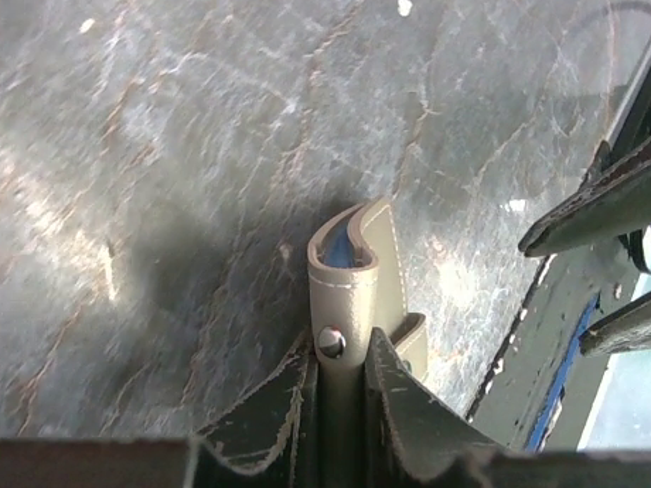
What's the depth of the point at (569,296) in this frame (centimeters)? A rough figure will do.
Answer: approx. 31 cm
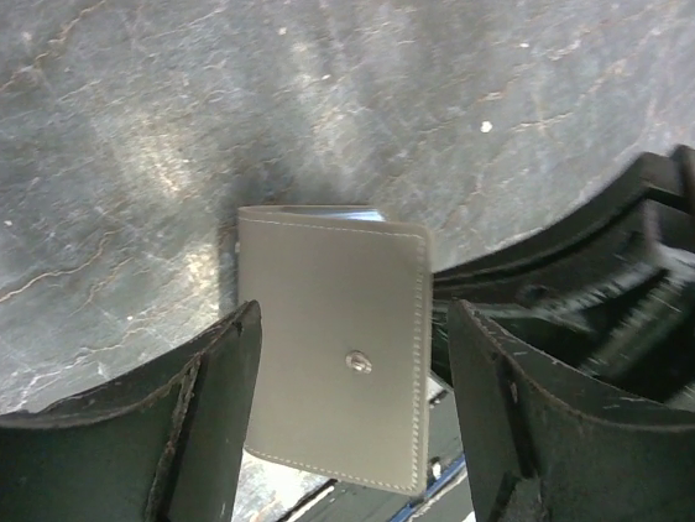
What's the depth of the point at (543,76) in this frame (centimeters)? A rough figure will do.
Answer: approx. 30 cm
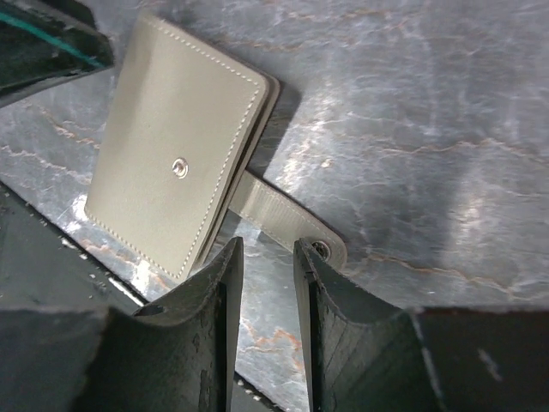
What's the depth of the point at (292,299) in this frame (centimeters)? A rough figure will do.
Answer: approx. 16 cm
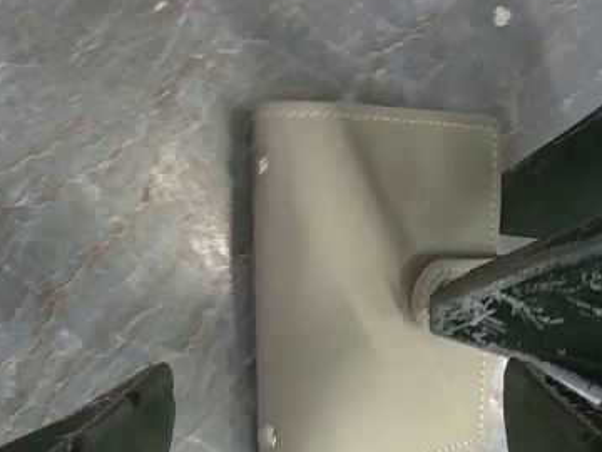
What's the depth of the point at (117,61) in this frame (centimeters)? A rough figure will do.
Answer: approx. 17 cm
